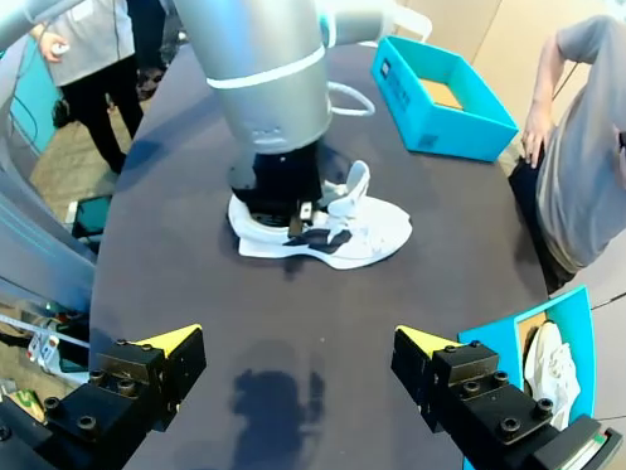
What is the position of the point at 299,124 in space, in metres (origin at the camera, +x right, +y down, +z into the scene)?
(-0.010, -0.088, 0.199)

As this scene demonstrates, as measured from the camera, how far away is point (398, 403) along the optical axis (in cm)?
34.1

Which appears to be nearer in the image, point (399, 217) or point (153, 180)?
point (399, 217)

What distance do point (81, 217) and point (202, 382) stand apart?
99.2cm

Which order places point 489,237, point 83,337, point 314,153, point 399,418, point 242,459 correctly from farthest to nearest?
point 83,337
point 489,237
point 399,418
point 242,459
point 314,153

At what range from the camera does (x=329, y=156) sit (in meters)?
0.526

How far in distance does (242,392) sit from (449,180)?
588 millimetres

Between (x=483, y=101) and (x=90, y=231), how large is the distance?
146.6 centimetres

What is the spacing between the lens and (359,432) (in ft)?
1.038

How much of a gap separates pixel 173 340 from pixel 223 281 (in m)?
0.318

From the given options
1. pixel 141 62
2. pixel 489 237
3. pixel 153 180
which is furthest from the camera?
pixel 141 62

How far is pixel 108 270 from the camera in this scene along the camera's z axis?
0.367 metres

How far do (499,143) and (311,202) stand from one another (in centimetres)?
57.3

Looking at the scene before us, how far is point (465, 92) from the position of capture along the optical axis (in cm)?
66.1

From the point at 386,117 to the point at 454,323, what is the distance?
0.501 m

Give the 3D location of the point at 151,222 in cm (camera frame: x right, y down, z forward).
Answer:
(-29.1, -2.3, 41.7)

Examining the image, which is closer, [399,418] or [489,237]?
[399,418]

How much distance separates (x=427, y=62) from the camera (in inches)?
26.59

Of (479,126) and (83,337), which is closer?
(479,126)

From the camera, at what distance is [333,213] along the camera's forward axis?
0.330 m

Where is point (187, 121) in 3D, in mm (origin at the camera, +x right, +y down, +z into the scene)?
(-293, -268, 533)

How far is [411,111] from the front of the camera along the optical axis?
52.5 cm

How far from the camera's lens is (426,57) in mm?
658
